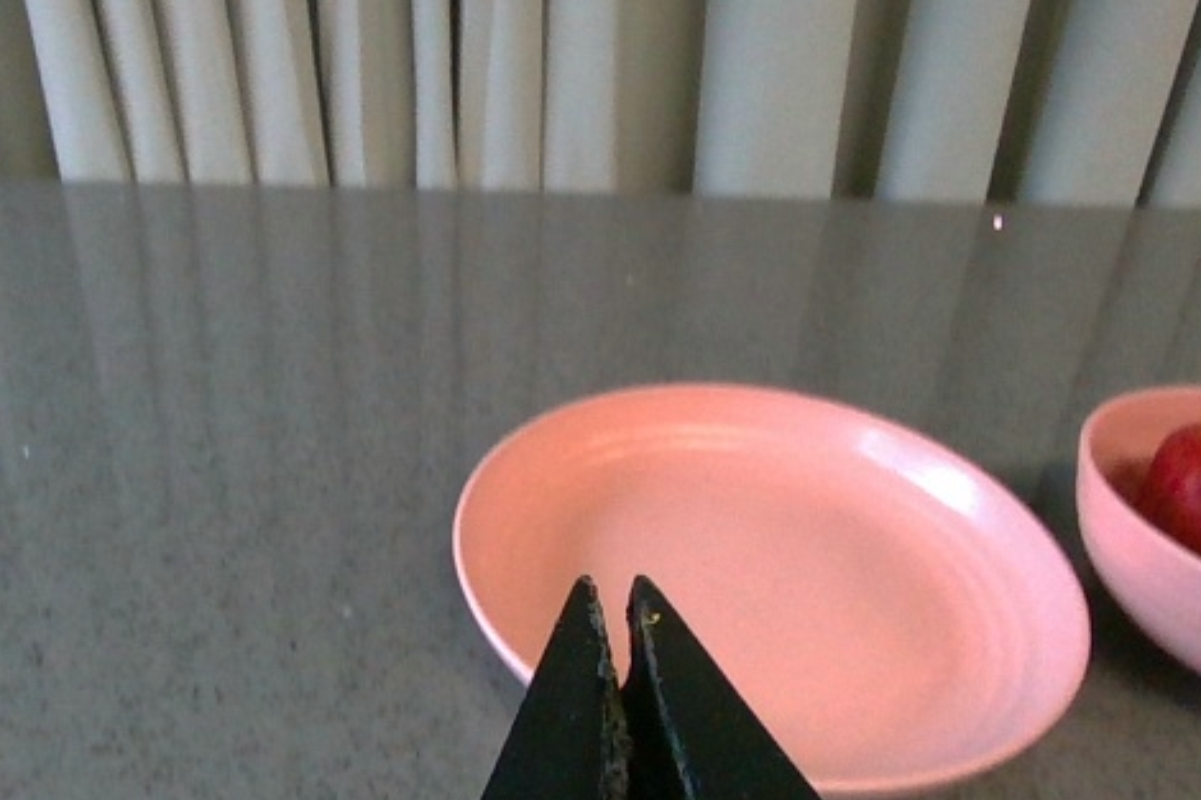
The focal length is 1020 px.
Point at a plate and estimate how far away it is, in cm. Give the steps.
Pixel: (885, 604)
Opposite edges: (483, 460), (1071, 696)
Apparent size = √((1071 - 483)² + (696 - 460)²) = 634 px
True size ≈ 19.5 cm
Distance from the camera = focal length · true size / apparent size = 1020 · 19.5 / 634 = 31.4 cm
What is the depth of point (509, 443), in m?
0.377
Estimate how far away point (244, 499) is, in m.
0.398
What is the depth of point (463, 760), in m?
0.287
